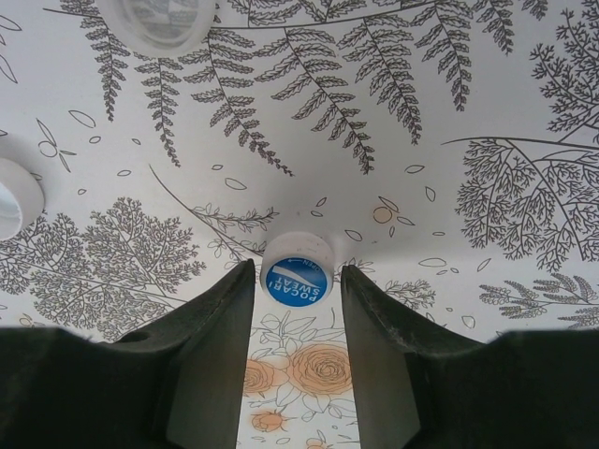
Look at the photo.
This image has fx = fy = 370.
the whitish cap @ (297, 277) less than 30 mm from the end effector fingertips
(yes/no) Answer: Yes.
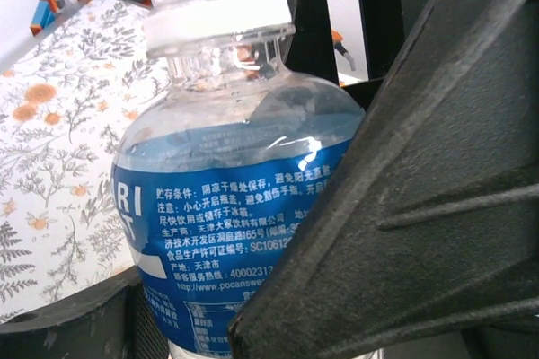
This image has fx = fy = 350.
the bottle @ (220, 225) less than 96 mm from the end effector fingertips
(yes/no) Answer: Yes.
